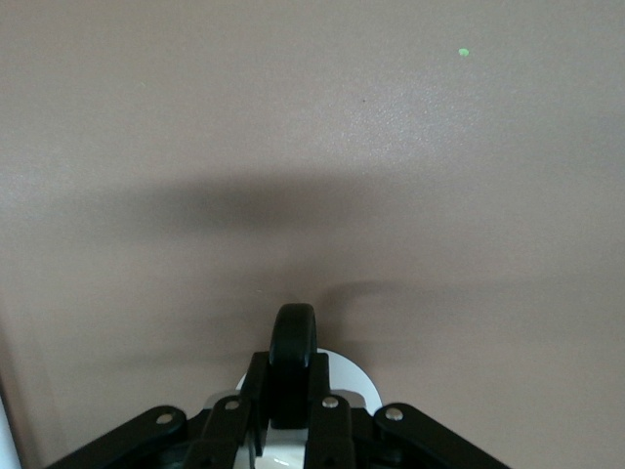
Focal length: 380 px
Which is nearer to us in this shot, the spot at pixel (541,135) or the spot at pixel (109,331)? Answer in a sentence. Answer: Comparing the spot at pixel (541,135) and the spot at pixel (109,331), the smaller distance from the camera belongs to the spot at pixel (541,135).
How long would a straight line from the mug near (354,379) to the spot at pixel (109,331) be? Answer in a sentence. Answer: Measured in 3D, the distance from the mug near (354,379) to the spot at pixel (109,331) is 143 mm.
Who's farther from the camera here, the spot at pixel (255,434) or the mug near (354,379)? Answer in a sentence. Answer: Given the spot at pixel (255,434) and the mug near (354,379), the farther one from the lens is the mug near (354,379).
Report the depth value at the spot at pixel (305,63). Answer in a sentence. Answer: The photo places the spot at pixel (305,63) at a depth of 185 mm.
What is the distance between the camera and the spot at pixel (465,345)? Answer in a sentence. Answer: The z-distance from the camera to the spot at pixel (465,345) is 208 mm.
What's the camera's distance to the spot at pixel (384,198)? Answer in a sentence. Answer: The camera sees the spot at pixel (384,198) at a depth of 196 mm.
